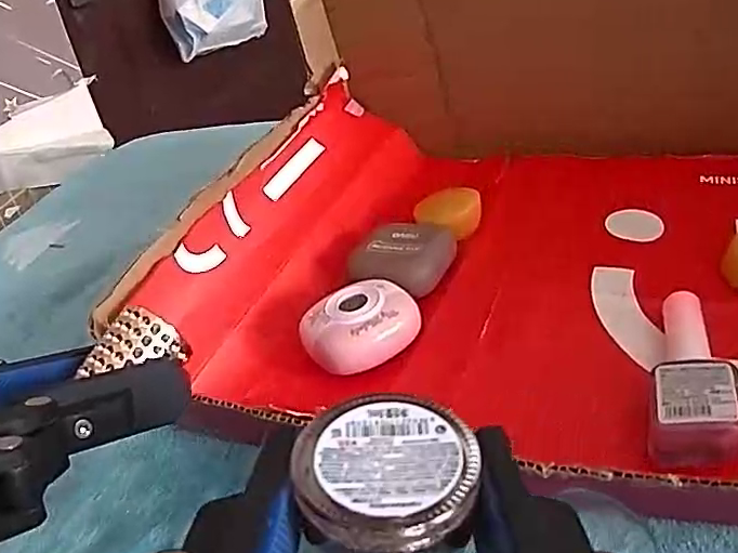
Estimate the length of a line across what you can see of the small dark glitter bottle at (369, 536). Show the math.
Actual span ~ 2.5 cm
Endpoints: (306, 536), (469, 536)
Apparent span = 469 - 306 = 163 px
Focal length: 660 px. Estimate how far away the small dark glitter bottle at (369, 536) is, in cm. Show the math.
Distance = focal length * actual span / apparent span = 660 * 2.5 / 163 = 10.1 cm
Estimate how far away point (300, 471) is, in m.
0.101
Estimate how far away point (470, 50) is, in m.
0.397
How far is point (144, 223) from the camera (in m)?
0.501
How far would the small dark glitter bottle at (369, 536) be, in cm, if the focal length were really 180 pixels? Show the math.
Distance = focal length * actual span / apparent span = 180 * 2.5 / 163 = 2.8 cm
